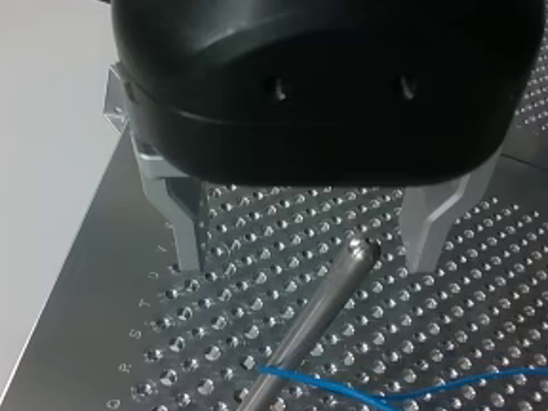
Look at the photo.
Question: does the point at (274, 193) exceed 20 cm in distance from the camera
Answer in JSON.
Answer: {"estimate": true}

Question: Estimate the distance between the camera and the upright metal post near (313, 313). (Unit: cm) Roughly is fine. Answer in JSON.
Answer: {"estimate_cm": 21}

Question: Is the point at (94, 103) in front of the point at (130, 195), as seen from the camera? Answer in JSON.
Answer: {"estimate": false}

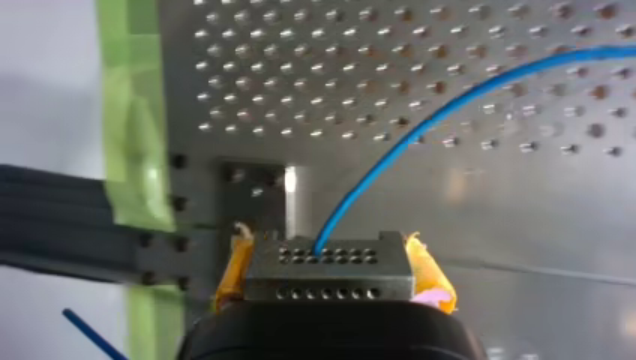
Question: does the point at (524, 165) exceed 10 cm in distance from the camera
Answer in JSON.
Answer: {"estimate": true}

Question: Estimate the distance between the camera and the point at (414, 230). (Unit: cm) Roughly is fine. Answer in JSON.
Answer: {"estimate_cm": 27}

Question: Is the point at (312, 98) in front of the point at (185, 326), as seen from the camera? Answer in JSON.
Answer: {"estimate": true}

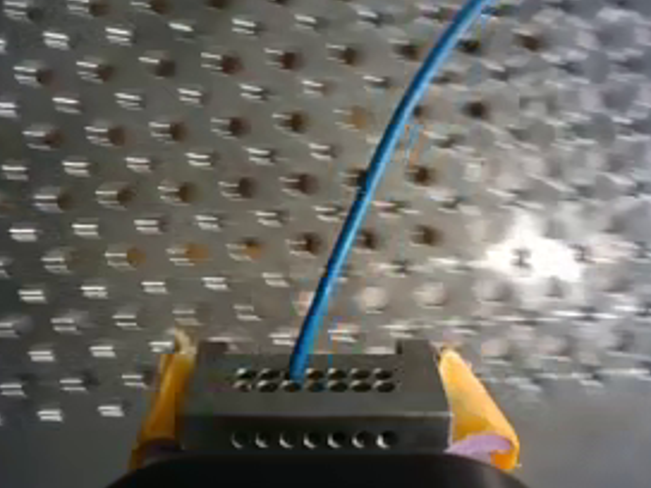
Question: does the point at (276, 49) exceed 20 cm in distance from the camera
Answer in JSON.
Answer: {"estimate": true}

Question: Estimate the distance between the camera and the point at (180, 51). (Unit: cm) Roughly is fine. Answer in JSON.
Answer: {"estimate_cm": 23}

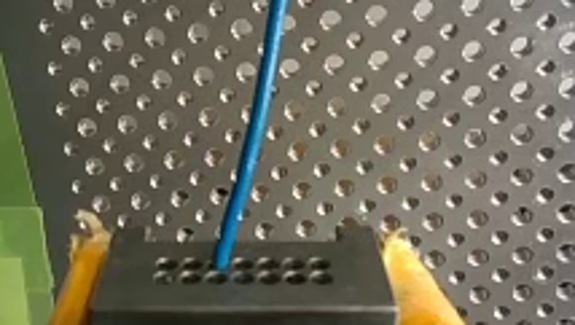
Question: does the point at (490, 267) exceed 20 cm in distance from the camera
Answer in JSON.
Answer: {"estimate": true}

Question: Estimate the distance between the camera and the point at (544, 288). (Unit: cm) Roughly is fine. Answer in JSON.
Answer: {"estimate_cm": 40}

